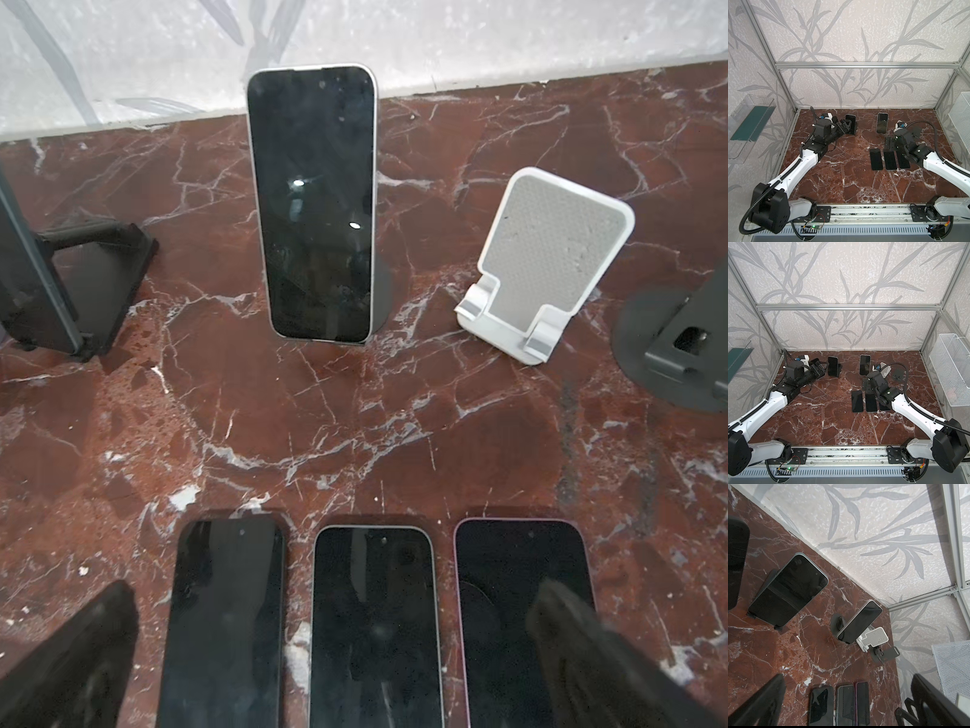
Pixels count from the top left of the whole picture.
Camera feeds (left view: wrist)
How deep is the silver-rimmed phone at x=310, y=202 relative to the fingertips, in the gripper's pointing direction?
Approximately 0.192 m.
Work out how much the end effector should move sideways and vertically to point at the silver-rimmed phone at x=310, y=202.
Needs 0.008 m left and 0.060 m up to point at the silver-rimmed phone at x=310, y=202.
